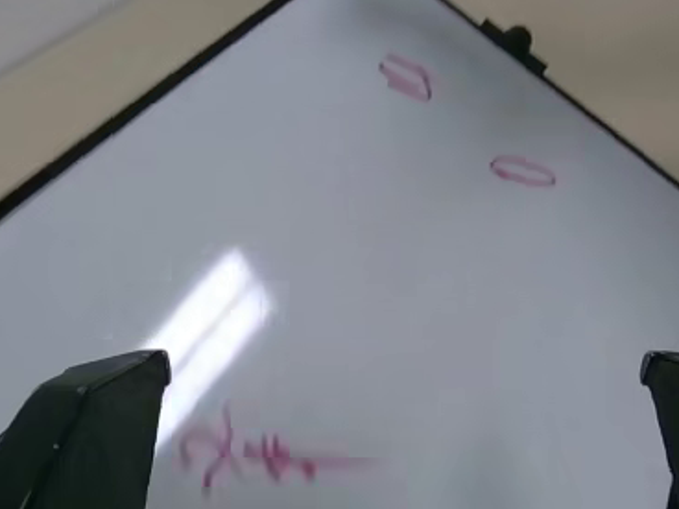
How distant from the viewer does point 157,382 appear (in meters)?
0.100

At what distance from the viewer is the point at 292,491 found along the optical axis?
0.582ft

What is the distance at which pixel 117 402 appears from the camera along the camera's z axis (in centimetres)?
8.1

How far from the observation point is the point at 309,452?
18.6cm

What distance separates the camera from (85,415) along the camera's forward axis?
71 millimetres

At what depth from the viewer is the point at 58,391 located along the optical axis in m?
0.076
